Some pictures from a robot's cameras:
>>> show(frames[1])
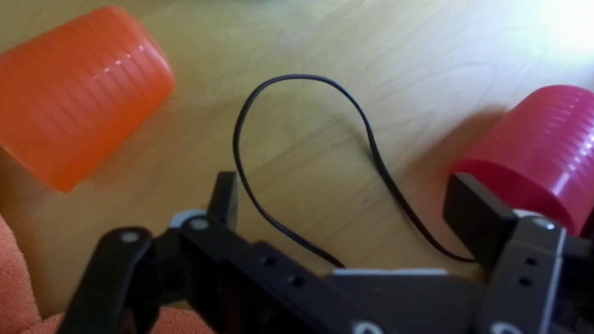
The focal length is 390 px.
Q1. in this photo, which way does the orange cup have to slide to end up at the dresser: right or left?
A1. right

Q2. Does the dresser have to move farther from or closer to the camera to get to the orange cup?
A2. closer

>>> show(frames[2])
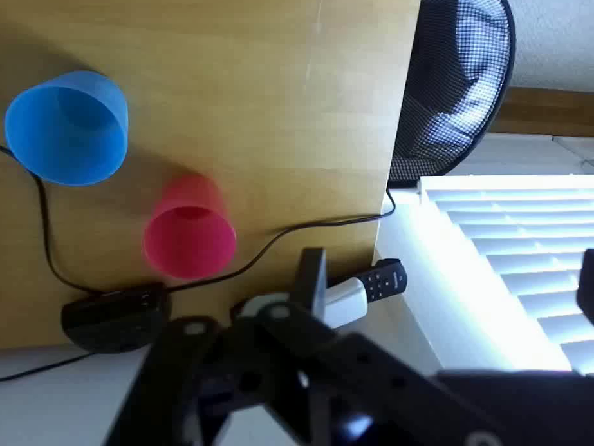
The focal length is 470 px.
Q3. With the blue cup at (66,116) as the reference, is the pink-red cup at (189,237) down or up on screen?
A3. down

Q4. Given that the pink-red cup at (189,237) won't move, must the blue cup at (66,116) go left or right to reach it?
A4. right

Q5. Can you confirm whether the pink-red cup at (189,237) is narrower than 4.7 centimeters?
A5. no

